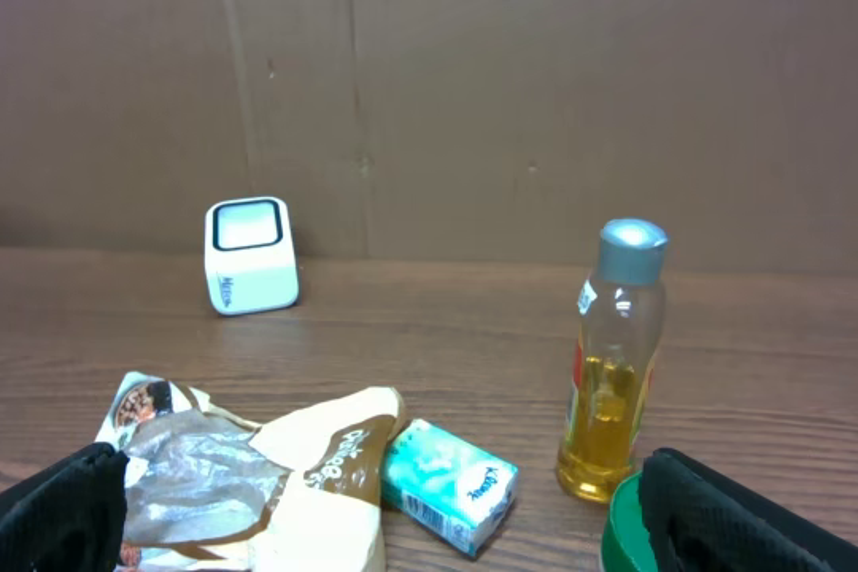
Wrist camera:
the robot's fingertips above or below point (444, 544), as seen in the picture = above
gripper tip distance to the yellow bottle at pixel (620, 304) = 20.2 centimeters
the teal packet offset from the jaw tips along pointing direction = 14.9 centimeters
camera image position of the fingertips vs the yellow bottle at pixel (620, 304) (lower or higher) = lower
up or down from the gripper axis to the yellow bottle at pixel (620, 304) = down
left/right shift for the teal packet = right by 2.9 centimeters
